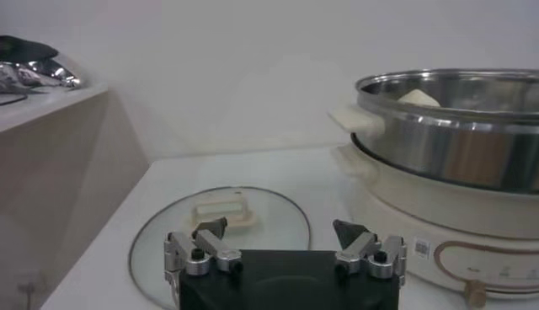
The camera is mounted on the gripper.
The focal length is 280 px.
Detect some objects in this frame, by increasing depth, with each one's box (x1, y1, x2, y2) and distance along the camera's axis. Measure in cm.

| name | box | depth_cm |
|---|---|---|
| shiny silver object | [353, 69, 539, 194] | 23.8 |
| white electric cooker | [333, 144, 539, 305] | 28.5 |
| glass pot lid | [129, 187, 310, 309] | 47.2 |
| shiny silver object | [0, 57, 83, 94] | 55.8 |

